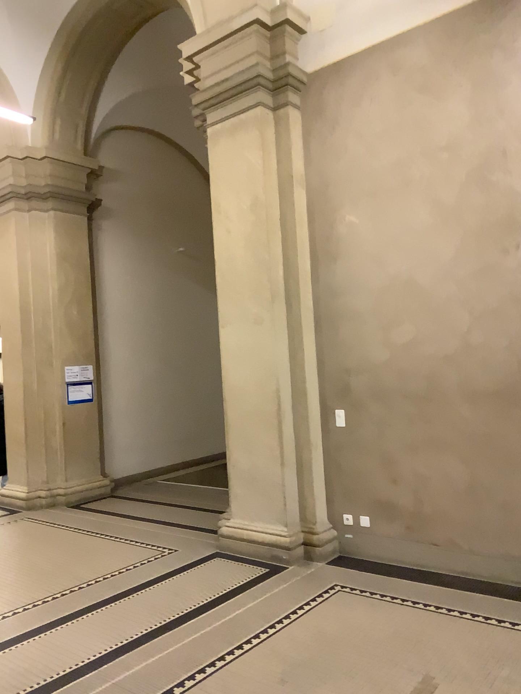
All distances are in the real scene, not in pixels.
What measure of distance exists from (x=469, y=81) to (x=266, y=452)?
332 centimetres

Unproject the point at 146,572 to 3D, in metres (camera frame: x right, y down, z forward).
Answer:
(-0.90, 1.87, 4.62)

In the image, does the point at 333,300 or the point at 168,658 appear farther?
the point at 333,300

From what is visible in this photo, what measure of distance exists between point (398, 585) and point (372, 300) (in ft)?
7.14

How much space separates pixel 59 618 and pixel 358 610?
6.52 ft

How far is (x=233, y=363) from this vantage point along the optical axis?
4.92 metres

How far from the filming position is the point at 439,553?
14.4 feet

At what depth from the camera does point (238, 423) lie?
497 centimetres

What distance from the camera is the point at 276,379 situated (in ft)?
16.3

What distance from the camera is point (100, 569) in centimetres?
473

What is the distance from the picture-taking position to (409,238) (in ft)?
14.9

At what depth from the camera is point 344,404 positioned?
4941 millimetres

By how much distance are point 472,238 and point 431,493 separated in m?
1.96

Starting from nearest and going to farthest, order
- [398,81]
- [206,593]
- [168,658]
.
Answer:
1. [168,658]
2. [206,593]
3. [398,81]

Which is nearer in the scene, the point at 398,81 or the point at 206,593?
the point at 206,593

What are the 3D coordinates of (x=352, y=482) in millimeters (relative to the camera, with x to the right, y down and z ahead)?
(793, 1216, 4895)

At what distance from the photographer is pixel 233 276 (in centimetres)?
496

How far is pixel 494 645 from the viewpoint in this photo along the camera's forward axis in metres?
3.20

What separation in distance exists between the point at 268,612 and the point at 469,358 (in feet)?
7.48

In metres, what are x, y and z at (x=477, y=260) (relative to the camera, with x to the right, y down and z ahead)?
(1.59, -0.58, 4.21)

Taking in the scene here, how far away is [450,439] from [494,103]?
2.47m

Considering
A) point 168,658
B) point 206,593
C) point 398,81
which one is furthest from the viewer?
point 398,81
